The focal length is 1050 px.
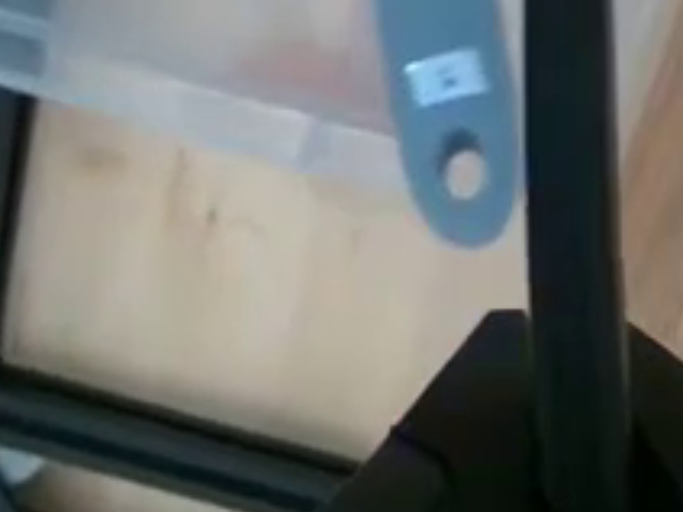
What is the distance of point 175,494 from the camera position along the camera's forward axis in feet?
1.23

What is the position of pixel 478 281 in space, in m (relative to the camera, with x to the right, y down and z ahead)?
(0.046, 0.008, 0.344)

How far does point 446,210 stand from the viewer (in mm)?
183

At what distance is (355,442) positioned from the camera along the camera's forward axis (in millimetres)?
369

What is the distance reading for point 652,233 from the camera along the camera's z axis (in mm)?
327

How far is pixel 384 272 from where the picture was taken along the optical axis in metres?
0.35

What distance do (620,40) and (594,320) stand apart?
260 millimetres

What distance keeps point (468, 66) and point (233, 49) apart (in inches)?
6.96

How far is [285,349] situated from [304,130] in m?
0.19

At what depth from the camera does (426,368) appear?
0.36 meters

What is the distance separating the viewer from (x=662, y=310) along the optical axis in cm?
33.3

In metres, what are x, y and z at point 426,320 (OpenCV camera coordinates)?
(0.030, 0.021, 0.351)

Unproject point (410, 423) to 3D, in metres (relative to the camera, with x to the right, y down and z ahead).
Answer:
(0.006, 0.012, 0.080)

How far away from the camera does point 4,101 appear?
35.9 cm

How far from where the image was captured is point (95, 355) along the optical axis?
0.38 meters
